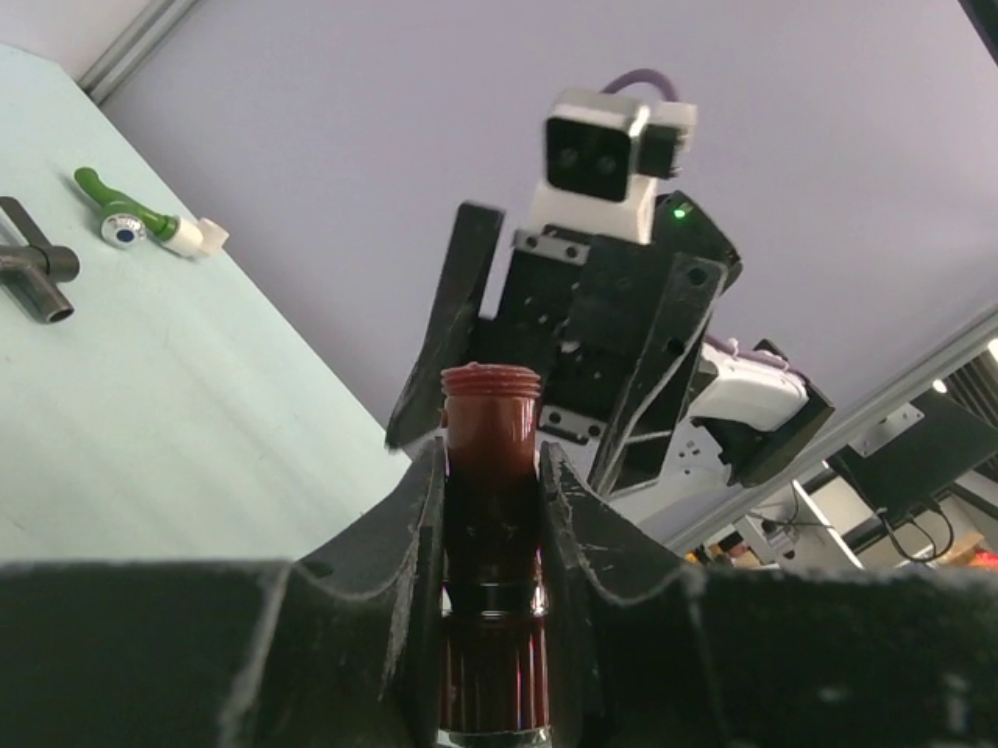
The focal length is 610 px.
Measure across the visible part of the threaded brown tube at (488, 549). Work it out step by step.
Real size ≈ 1.2 cm
Endpoints: (445, 549), (538, 549)
Size in the image = 538 - 445 = 93 px
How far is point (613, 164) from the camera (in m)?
0.27
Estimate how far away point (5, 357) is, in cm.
40.5
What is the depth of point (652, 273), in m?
0.28
